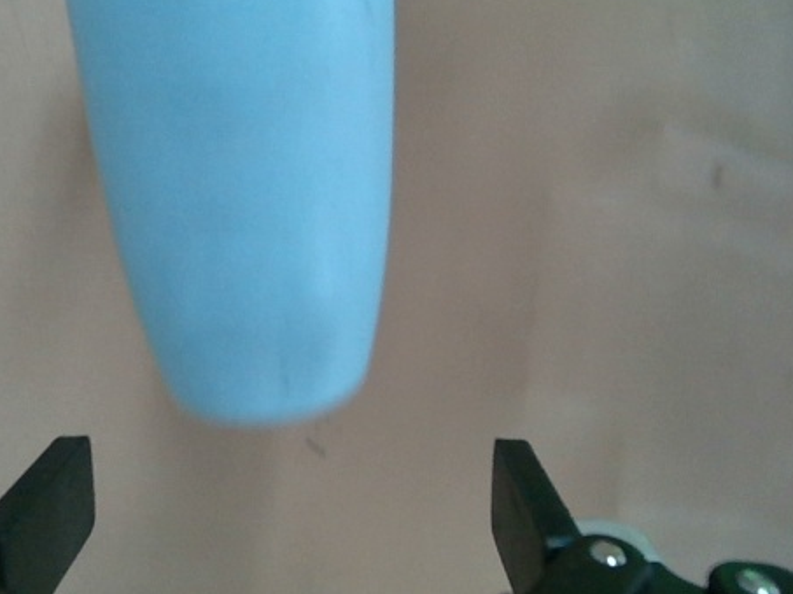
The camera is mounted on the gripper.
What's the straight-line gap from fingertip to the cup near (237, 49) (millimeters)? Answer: 101 mm.
